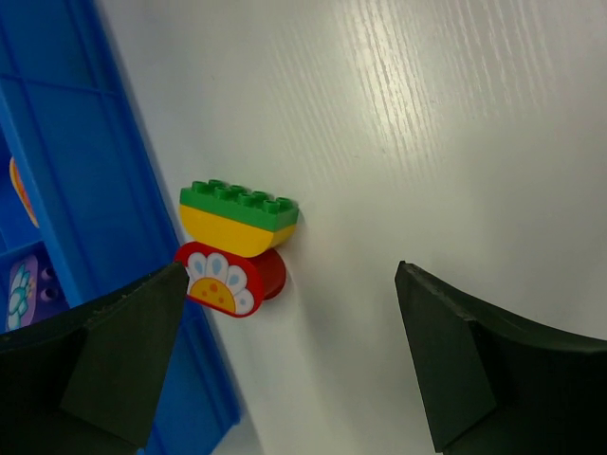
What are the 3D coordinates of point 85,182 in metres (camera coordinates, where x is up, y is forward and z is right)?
(0.026, 0.214, -0.128)

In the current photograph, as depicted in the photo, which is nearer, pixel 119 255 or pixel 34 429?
pixel 34 429

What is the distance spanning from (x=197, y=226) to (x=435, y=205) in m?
0.134

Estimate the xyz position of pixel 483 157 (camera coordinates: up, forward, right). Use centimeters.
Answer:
(3.5, 18.2, 8.7)

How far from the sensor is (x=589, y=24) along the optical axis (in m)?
0.157

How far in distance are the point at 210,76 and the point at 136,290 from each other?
16.2 centimetres

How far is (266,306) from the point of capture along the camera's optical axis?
0.245m

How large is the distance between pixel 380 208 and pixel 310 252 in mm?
51

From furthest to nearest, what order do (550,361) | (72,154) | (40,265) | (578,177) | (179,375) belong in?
(40,265), (179,375), (72,154), (578,177), (550,361)

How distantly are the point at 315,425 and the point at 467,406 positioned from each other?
186mm

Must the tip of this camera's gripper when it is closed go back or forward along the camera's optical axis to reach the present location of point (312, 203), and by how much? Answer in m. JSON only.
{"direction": "forward", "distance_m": 0.070}

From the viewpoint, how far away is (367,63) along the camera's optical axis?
0.194m

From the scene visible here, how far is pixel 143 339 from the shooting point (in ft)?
0.369

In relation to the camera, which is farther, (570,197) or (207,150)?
(207,150)

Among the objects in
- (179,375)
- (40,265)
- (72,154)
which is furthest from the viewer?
(40,265)

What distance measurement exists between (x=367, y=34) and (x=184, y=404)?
0.788ft

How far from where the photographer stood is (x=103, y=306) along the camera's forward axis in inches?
3.94

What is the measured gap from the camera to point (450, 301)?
0.332 feet

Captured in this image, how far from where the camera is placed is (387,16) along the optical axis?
7.33 inches

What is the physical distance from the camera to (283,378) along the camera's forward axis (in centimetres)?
25.1

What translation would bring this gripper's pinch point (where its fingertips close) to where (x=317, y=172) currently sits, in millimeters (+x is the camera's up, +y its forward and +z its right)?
(51, 66, 13)

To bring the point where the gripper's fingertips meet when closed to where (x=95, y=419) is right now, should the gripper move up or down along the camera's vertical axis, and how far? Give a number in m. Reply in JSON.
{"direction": "down", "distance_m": 0.027}

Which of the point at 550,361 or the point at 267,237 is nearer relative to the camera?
the point at 550,361

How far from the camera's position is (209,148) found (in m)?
0.239

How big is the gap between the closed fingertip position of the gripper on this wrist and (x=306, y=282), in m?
0.083

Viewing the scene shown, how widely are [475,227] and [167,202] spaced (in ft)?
0.647

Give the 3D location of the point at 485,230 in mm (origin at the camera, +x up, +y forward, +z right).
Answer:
(-1, 187, 90)
